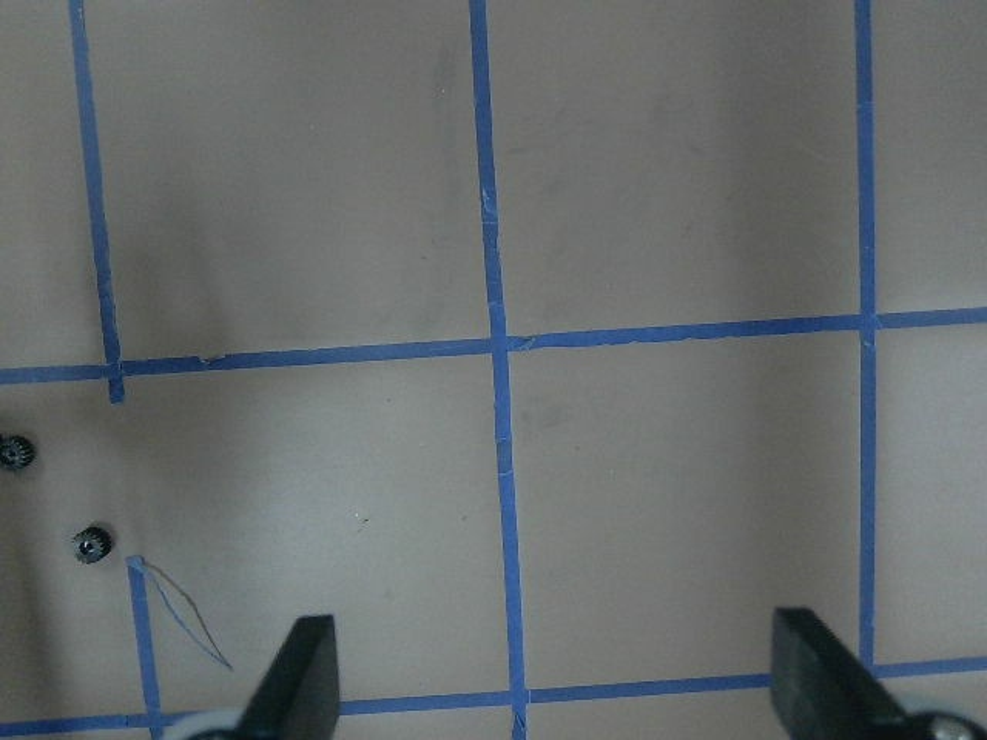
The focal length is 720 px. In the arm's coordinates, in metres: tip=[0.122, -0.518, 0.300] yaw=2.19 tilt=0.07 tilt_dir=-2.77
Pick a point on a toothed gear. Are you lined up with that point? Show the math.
Toothed gear: at (94, 543)
Going straight down, the gripper lands at: (509, 439)
Offset right in the image: about -0.265 m
Offset up in the image: about -0.060 m
Image right, in the arm's axes = (cos(yaw), sin(yaw)) = (cos(2.19), sin(2.19)) = (-0.580, 0.814)
Image up, in the arm's axes = (-sin(yaw), cos(yaw)) = (-0.814, -0.580)
Move = offset right * image right + offset up * image up = -0.265 * (-0.580, 0.814) + (-0.060) * (-0.814, -0.580) = (0.203, -0.181) m
Goal = tip + move = (0.122, -0.518) + (0.203, -0.181) = (0.325, -0.699) m
Length of the move = sqrt(0.203^2 + (-0.181)^2) = 0.272 m
Lined up (within 0.02 m)? 0.272 >= 0.02, so no
